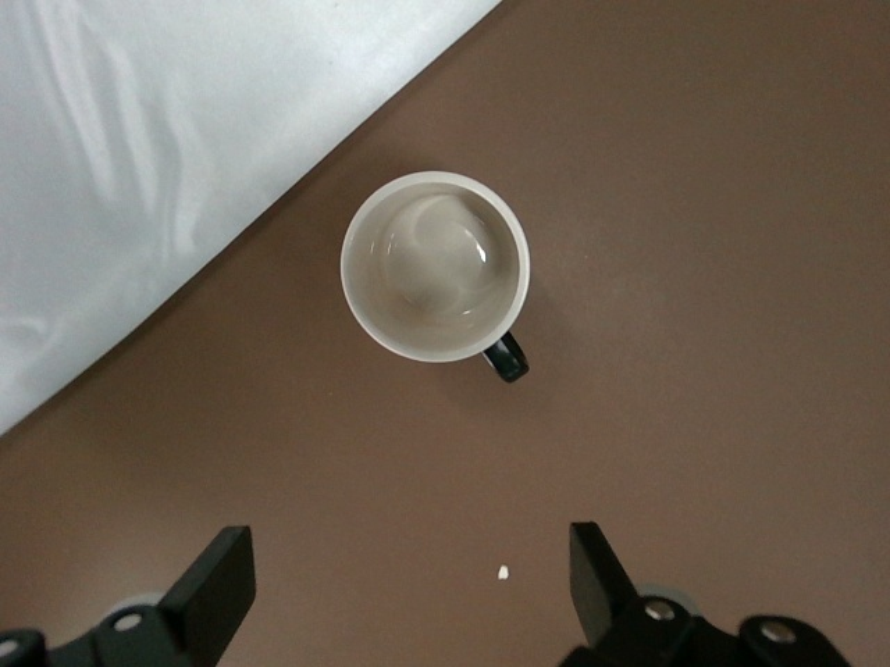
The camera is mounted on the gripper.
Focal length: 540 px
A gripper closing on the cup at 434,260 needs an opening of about 0.09 metres.
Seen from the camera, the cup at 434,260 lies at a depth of 0.35 metres.
